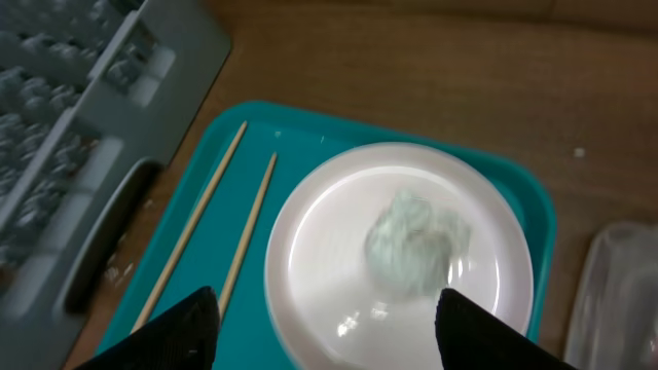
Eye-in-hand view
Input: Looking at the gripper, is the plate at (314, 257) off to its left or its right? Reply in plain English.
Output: The plate at (314, 257) lies to the gripper's left.
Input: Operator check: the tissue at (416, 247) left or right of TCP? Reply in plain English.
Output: Measured against the claw, the tissue at (416, 247) lies right.
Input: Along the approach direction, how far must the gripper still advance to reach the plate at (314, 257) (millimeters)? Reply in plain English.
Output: Looking down the gripper's axis, the fingertips are behind the plate at (314, 257) by 144 mm.
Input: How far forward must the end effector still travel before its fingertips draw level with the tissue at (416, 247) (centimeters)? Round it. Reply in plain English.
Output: The approach-axis offset between the TCP and the tissue at (416, 247) is 14 cm.
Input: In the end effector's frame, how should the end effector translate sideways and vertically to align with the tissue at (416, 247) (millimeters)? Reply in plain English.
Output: Aligning the claw with the tissue at (416, 247) in the gripper's own frame takes 67 mm right and 77 mm down.
